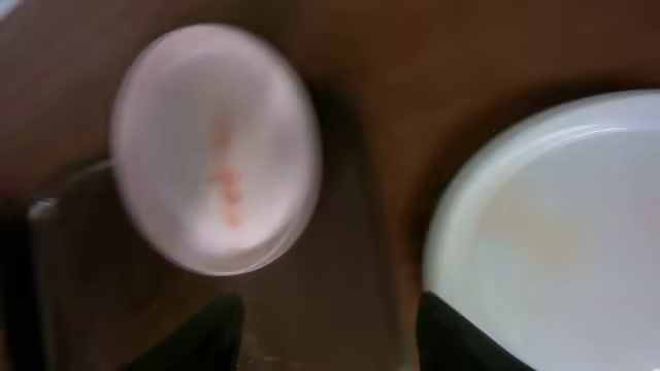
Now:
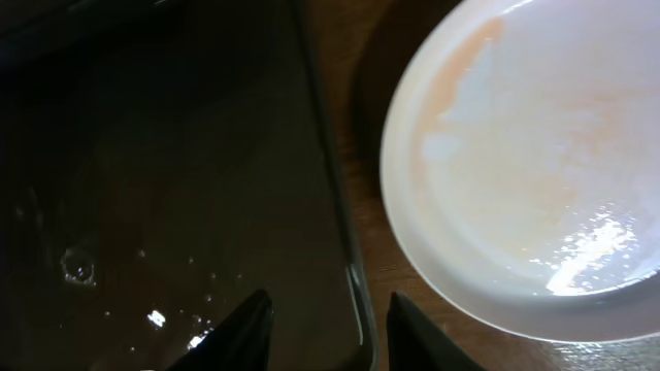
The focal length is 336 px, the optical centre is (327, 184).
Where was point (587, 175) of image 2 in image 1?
[615, 281]
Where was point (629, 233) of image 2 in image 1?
out of view
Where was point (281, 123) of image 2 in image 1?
[317, 226]
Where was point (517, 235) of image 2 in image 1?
[549, 340]
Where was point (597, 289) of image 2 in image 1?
out of view
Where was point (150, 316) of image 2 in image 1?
out of view
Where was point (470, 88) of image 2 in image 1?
[483, 197]
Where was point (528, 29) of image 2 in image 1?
[531, 146]
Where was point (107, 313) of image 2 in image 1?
out of view
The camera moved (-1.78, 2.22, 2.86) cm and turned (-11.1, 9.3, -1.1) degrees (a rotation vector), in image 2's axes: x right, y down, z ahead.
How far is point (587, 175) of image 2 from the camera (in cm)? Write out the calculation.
In image 1: (615, 281)
Lens distortion: small
Without the rotation = (615, 281) rotated by (11.1, -9.3, 1.1) degrees = (523, 211)
Parallax in x = 523 - 587 = -64 px
Pixels from centre = 523 - 327 = 196 px
Depth = (focal length * move right - pixels from centre * move ahead) / parallax = (336 * (-1.78) - 196 * 2.86) / (-64) = (-598.08 - 560.56) / (-64) = -1158.64 / (-64) = 18.1 cm
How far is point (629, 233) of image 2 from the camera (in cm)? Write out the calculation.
In image 1: out of view, so can't triangulate
Depth by eye ≈ 17.7 cm
